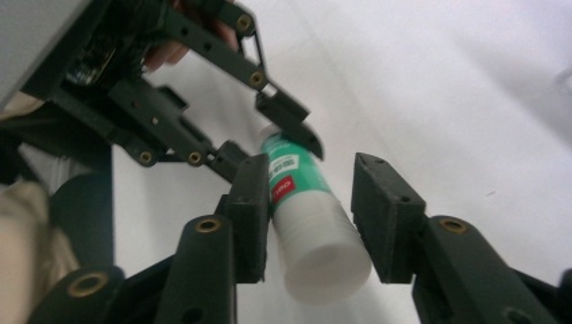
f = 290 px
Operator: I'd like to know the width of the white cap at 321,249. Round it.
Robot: Roughly 0.02 m.
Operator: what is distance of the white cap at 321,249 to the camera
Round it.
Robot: About 0.07 m.
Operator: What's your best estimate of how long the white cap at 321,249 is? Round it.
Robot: I'd say 0.03 m.
